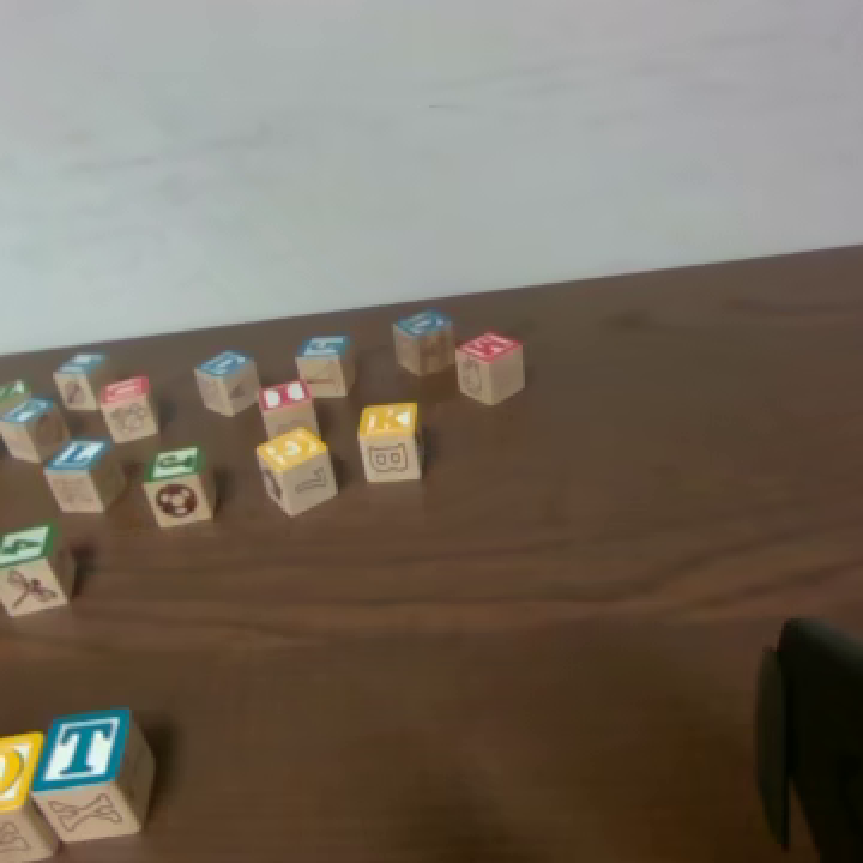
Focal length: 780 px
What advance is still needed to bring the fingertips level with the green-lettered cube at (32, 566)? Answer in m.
0.232
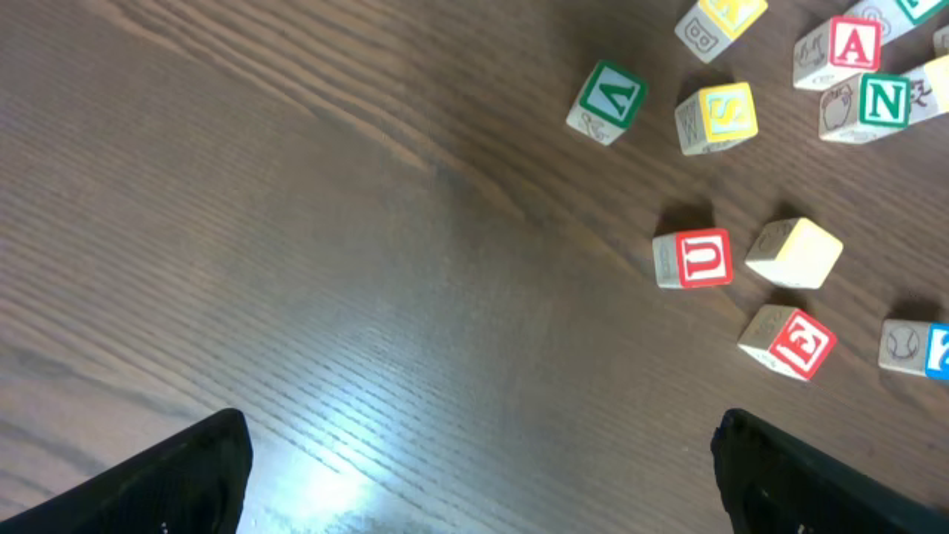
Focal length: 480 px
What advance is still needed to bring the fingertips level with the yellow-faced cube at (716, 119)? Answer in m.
0.201
